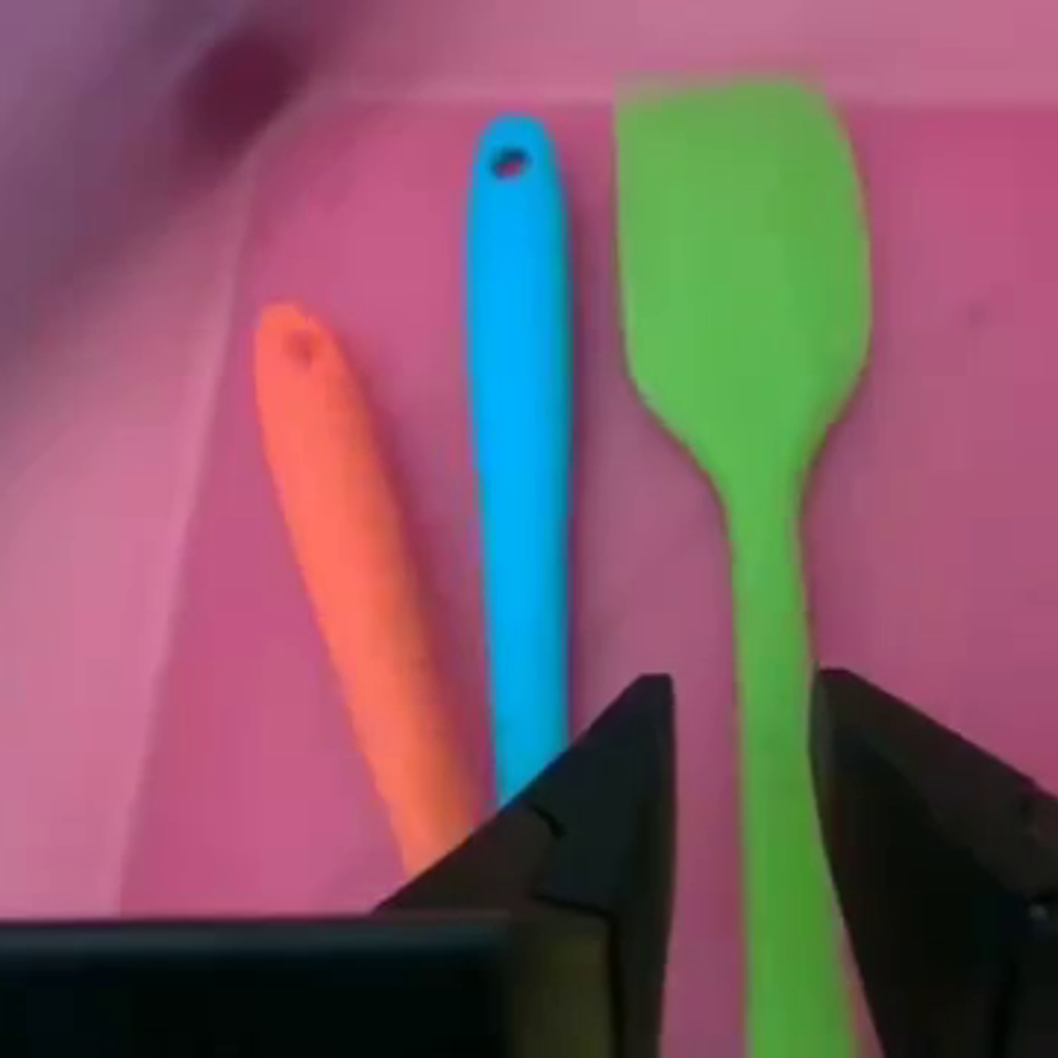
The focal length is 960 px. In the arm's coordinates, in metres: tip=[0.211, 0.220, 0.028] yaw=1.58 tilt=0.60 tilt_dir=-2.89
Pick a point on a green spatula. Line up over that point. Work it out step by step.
Green spatula: pixel (747, 354)
Spot straight below the gripper: (749, 715)
Gap right in the picture ~ 0.002 m
Gap up in the picture ~ 0.055 m
Picture right, in the arm's axes = (cos(yaw), sin(yaw)) = (cos(1.58), sin(1.58)) = (-0.009, 1.000)
Picture up, in the arm's axes = (-sin(yaw), cos(yaw)) = (-1.000, -0.009)
Move = gap right * picture right + gap up * picture up = 0.002 * (-0.009, 1.000) + 0.055 * (-1.000, -0.009) = (-0.055, 0.002) m
Goal = tip + move = (0.211, 0.220) + (-0.055, 0.002) = (0.156, 0.222) m
Distance to move = sqrt((-0.055)**2 + 0.002**2) = 0.055 m
Lined up to begin with (within 0.02 m)? 0.055 >= 0.02, so no
